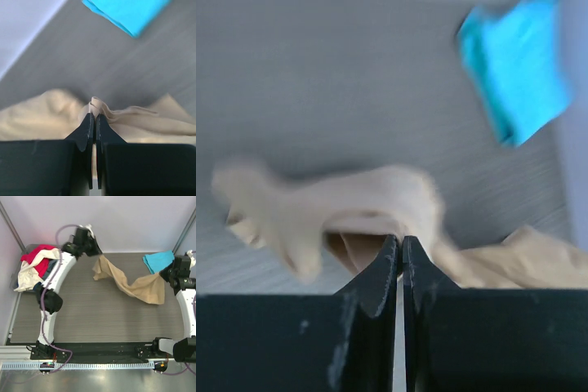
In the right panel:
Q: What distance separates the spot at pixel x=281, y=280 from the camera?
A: 36.3cm.
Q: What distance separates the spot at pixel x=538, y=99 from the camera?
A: 54.4cm.
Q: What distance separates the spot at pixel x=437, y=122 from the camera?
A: 46.9cm.
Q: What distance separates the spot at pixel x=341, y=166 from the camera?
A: 39.8cm.
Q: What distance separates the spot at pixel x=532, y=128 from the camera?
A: 52.8cm.
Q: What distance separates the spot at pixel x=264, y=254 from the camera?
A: 35.4cm.
